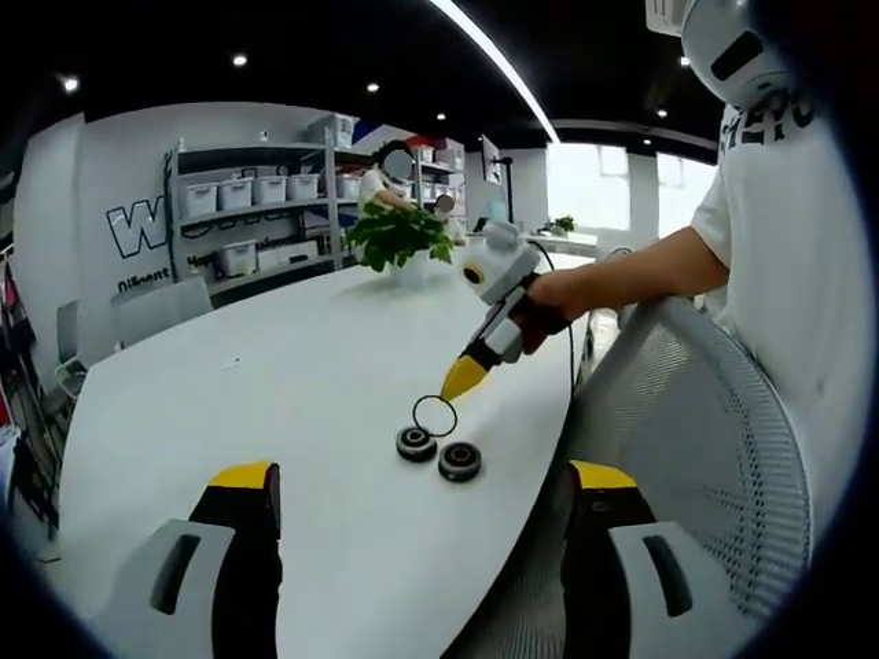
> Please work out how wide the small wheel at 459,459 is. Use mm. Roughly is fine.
~40 millimeters
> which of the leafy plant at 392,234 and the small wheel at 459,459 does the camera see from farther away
the leafy plant
